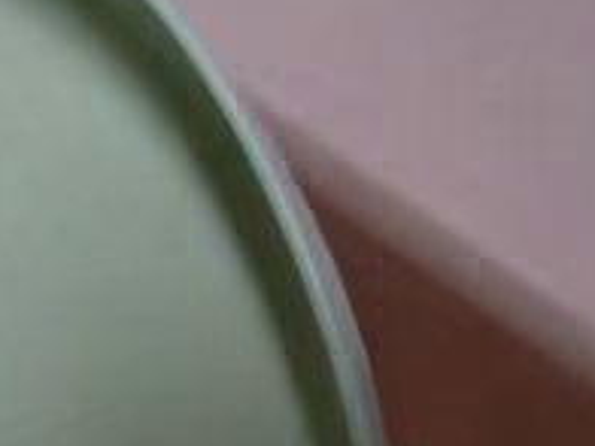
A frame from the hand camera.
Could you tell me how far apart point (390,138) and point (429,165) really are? 2.7cm
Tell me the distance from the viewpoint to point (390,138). 55.5cm
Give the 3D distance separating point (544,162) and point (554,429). 14.3cm
